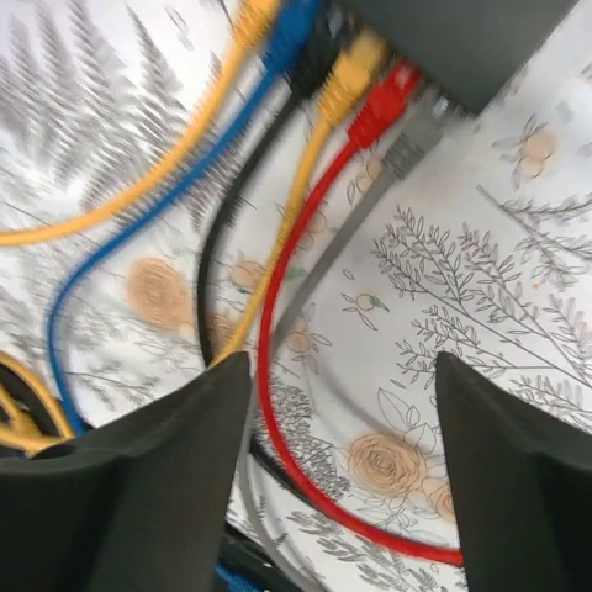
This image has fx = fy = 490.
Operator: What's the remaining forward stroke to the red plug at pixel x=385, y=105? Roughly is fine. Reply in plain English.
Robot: 8 cm in the pointing direction.
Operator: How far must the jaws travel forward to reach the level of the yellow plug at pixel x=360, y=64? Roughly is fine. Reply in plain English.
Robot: Close to 9 cm.
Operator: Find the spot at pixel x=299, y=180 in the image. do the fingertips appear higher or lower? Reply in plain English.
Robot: In the image, the fingertips appear lower than the spot at pixel x=299, y=180.
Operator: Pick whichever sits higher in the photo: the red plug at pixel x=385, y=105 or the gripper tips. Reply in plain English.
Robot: The red plug at pixel x=385, y=105 is higher in the photo.
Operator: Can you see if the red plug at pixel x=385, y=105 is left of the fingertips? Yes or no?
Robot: no
